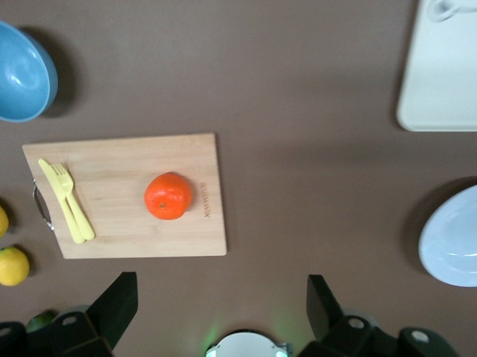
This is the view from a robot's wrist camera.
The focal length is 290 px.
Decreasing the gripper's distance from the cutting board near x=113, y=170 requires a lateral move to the left.
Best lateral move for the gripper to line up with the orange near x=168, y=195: left.
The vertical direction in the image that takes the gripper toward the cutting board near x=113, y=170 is up.
